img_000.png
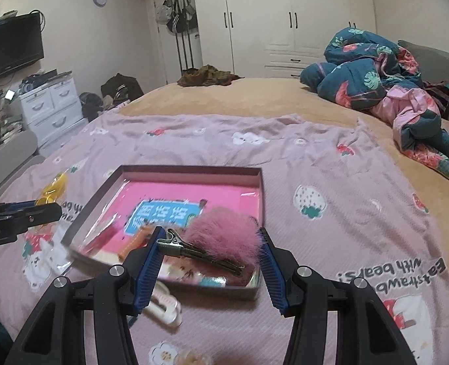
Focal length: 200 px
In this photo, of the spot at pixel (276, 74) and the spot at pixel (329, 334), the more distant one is the spot at pixel (276, 74).
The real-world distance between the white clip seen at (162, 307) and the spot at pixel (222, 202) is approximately 203 mm.
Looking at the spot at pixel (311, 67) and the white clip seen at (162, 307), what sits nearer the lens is the white clip seen at (162, 307).
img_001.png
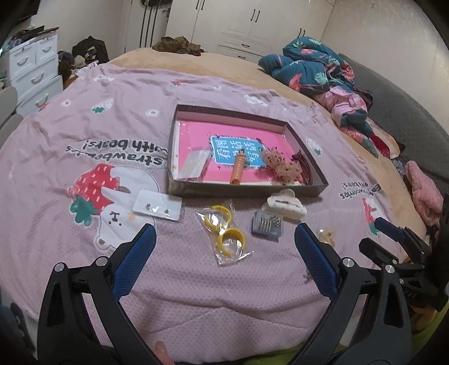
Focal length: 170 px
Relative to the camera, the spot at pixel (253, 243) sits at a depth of 223 mm.
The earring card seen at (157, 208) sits 214 mm from the camera.
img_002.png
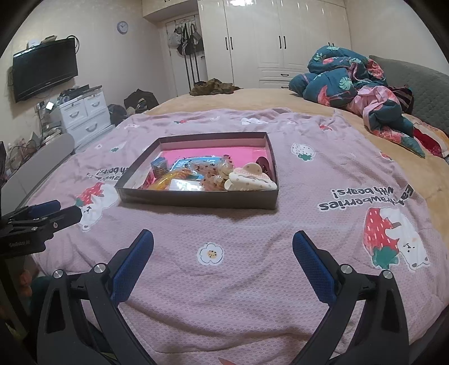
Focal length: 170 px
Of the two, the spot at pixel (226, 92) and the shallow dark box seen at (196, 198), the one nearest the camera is the shallow dark box seen at (196, 198).
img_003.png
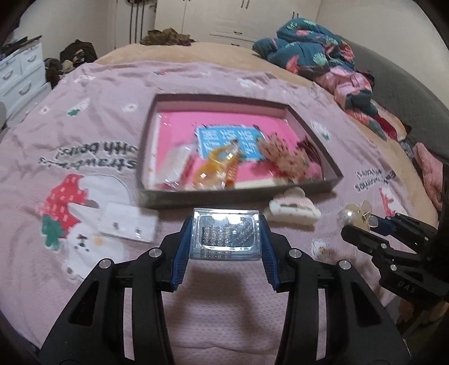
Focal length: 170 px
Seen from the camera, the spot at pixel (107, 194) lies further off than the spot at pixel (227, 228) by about 77 mm.
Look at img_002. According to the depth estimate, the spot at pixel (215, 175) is 297 mm from the camera.
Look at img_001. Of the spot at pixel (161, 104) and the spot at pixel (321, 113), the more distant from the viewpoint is the spot at pixel (321, 113).
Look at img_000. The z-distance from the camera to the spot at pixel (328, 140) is 484 mm.
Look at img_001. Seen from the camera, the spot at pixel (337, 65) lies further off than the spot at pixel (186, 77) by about 285 mm.
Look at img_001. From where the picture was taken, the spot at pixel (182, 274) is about 170 mm away.
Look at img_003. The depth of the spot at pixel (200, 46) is 978 mm.
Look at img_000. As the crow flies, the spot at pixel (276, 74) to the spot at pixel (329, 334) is 2628 mm.
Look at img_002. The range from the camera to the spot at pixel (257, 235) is 222 mm.
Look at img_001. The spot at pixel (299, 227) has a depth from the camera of 104 mm.
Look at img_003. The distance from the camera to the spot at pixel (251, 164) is 261 mm.
